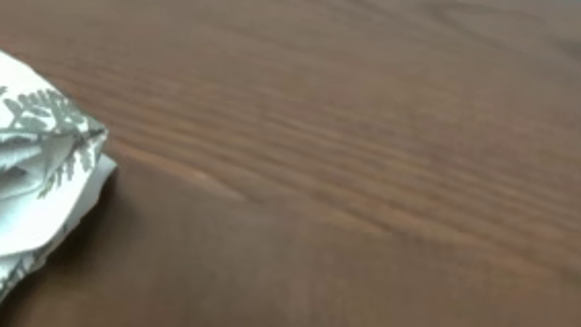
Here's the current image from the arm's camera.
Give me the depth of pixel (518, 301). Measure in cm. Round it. approximately 31cm
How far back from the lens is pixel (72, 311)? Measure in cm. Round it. approximately 26cm
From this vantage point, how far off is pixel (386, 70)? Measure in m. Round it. approximately 0.43m
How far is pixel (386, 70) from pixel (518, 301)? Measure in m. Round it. approximately 0.18m
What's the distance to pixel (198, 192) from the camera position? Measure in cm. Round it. approximately 32cm
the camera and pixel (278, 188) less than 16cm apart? nope
